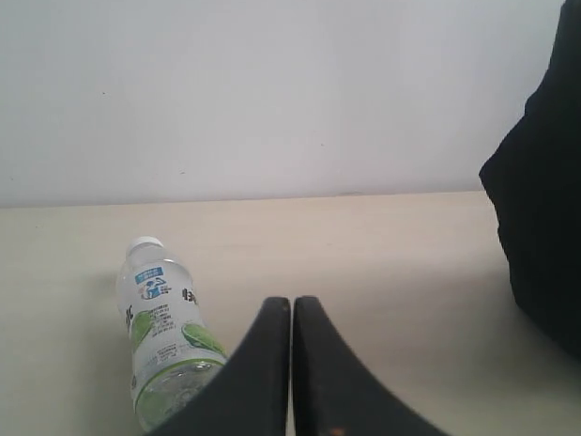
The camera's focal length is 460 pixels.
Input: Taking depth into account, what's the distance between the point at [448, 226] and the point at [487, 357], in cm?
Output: 22.9
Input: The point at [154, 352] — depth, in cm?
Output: 31.7
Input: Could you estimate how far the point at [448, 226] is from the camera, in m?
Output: 0.596
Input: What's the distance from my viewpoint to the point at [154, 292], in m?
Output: 0.369
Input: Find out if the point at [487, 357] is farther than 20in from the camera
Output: No
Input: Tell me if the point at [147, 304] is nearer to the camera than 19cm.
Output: No
